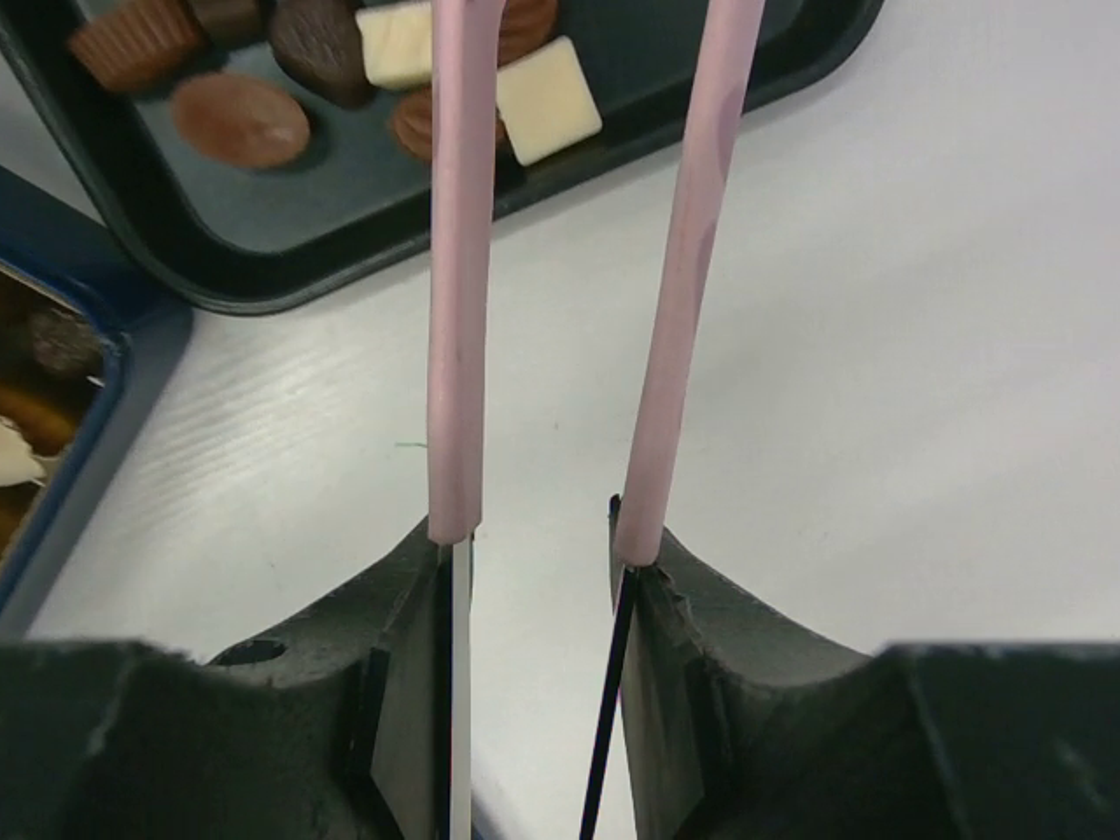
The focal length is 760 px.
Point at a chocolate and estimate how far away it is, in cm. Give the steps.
Pixel: (238, 118)
Edges: (229, 162), (250, 78)
Apparent size = √((250 - 229)² + (162 - 78)²) = 87 px
Physical size ≈ 2.4 cm
Depth = focal length × physical size / apparent size = 760 × 2.4 / 87 = 21.0 cm
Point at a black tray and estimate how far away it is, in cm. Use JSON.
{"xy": [254, 237], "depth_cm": 24.0}
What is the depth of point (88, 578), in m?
0.272
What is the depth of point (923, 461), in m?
0.299
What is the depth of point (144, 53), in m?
0.202
